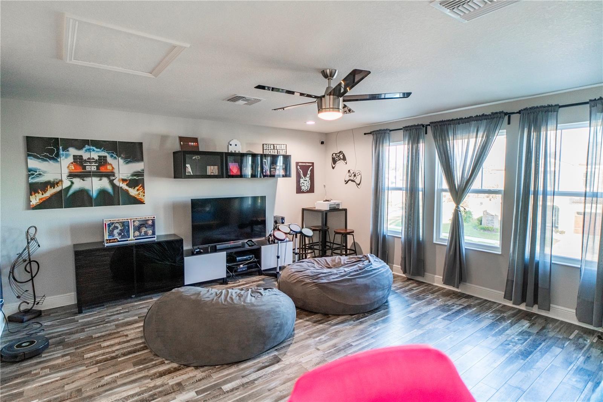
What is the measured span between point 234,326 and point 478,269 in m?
3.44

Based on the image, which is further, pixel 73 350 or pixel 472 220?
pixel 472 220

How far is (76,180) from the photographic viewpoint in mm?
4023

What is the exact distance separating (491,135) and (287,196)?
3.55m

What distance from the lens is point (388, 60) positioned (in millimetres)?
2494

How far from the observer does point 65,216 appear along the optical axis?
4.00 m

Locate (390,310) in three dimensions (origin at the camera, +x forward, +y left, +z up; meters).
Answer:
(3.81, -1.11, -1.36)

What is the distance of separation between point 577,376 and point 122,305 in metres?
4.84

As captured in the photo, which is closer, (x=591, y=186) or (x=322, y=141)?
(x=591, y=186)

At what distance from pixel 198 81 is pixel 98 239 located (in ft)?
9.13

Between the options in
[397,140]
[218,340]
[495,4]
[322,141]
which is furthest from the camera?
[322,141]

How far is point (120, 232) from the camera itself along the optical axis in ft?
13.6

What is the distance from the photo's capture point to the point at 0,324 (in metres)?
3.29

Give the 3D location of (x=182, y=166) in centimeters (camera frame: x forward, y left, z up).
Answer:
(455, 177, 51)

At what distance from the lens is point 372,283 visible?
3814 mm

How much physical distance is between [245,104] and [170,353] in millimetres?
2883

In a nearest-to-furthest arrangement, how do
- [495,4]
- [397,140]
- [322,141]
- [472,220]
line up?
[495,4] → [472,220] → [397,140] → [322,141]

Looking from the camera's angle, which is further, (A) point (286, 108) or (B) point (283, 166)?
(B) point (283, 166)

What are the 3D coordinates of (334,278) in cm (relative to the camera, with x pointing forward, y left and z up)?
(379, -40, -95)

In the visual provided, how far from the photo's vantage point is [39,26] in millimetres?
1893

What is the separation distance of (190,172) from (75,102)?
1606mm

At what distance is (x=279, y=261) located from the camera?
17.8ft

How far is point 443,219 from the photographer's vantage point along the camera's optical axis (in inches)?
186
